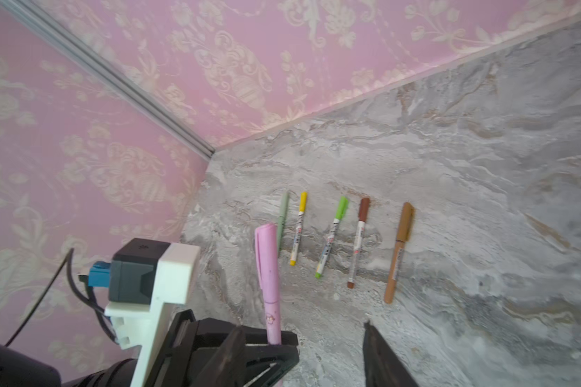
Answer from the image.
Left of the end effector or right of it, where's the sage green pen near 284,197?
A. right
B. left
B. left
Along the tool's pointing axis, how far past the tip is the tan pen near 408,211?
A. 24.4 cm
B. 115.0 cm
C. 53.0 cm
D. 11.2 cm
A. 24.4 cm
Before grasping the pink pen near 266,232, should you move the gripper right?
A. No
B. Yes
A. No
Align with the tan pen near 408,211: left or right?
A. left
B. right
B. right
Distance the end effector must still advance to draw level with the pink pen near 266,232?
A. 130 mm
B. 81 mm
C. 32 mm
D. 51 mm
B. 81 mm
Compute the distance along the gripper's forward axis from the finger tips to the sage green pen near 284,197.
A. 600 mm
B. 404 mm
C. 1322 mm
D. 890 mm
B. 404 mm
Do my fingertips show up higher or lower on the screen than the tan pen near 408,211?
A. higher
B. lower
B. lower
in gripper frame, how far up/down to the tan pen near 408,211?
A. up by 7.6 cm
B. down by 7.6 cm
B. down by 7.6 cm
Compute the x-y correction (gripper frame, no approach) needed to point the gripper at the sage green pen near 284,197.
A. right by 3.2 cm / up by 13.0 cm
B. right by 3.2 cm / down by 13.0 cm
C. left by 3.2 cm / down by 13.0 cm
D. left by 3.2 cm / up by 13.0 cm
C. left by 3.2 cm / down by 13.0 cm
